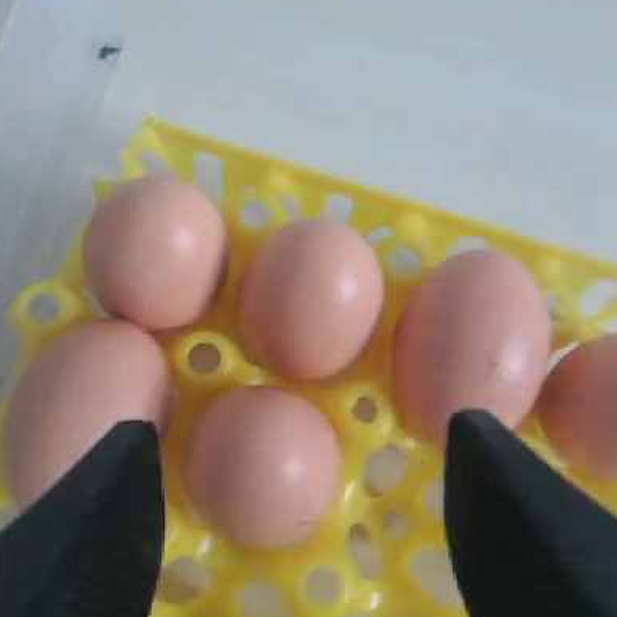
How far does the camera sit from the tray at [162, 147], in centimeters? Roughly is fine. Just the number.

26

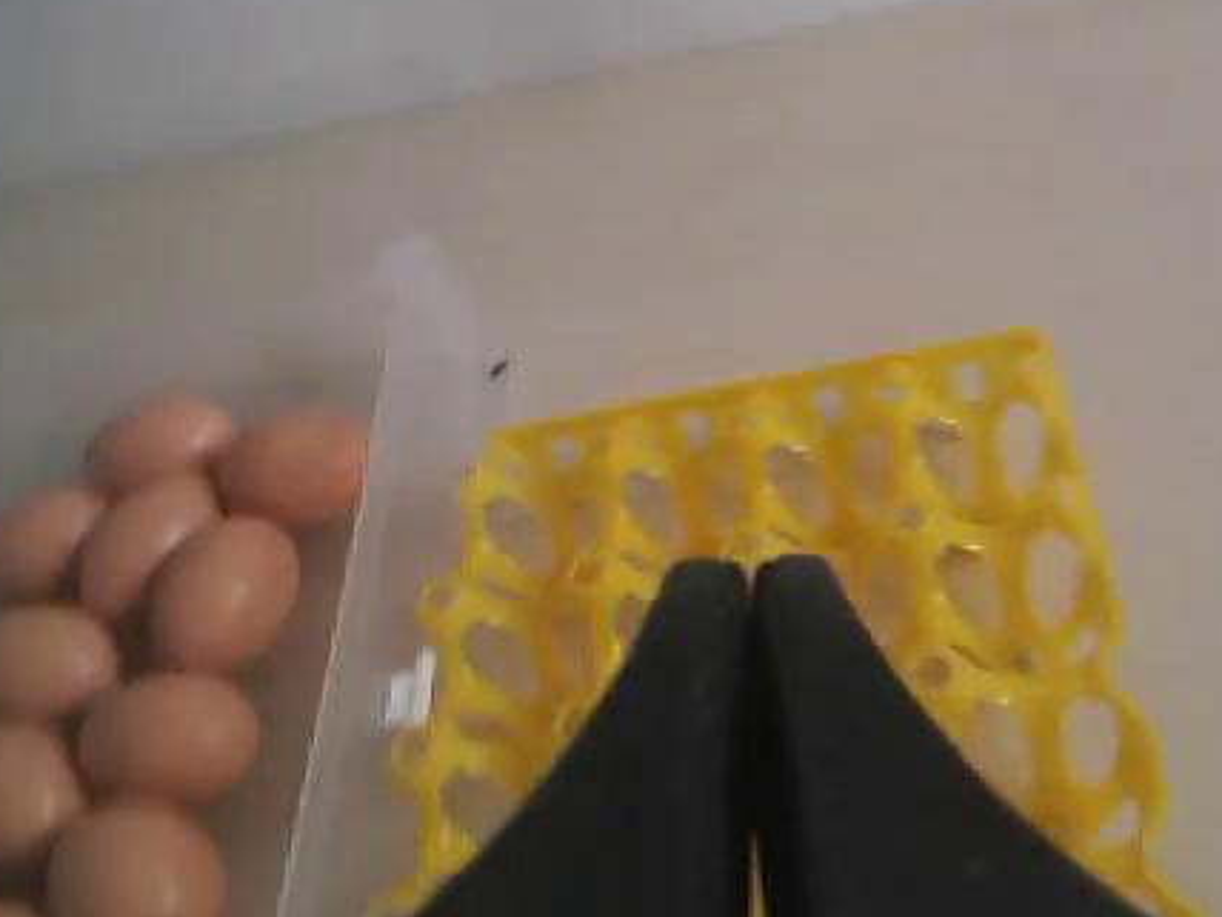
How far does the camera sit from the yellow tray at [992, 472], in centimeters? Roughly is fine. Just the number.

42

